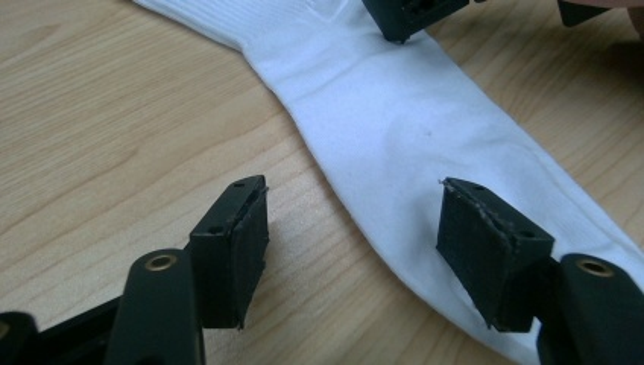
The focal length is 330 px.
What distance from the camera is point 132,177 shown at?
0.387 feet

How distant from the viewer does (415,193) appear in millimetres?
99

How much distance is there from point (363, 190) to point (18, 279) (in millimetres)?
110

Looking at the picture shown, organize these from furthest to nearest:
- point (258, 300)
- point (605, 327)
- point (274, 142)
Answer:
point (274, 142) → point (258, 300) → point (605, 327)

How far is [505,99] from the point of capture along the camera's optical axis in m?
0.142

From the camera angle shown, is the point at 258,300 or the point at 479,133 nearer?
the point at 258,300

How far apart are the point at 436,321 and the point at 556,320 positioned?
0.039 meters

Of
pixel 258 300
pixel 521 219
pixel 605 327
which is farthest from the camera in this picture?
pixel 258 300

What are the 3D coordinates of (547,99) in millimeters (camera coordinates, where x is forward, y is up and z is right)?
(143, 36, 99)

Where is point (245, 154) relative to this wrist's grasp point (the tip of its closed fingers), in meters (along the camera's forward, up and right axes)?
(0.011, 0.018, -0.039)

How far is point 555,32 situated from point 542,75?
0.120ft

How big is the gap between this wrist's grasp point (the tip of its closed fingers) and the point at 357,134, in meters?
0.029

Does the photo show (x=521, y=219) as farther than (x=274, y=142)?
No

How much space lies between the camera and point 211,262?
6.6cm

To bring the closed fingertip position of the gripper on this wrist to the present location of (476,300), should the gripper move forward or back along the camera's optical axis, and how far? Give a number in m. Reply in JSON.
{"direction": "back", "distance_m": 0.037}

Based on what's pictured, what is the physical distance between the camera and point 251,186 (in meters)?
0.086

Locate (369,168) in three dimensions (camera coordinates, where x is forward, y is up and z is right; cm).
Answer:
(11.9, 0.5, 1.7)

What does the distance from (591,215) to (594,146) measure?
1.44 inches

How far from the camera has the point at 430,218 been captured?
0.097 meters

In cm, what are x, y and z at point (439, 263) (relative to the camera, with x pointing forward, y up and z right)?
(9.1, -2.2, 3.2)

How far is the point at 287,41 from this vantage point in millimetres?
152

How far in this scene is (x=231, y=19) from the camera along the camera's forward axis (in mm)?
158

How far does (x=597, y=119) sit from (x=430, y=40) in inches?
3.10

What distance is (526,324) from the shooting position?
0.069 metres

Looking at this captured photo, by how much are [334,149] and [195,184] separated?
5.2 centimetres

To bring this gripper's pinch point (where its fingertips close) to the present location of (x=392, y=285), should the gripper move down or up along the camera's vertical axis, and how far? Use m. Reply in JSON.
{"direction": "down", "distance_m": 0.024}

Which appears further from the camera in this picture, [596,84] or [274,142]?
[596,84]
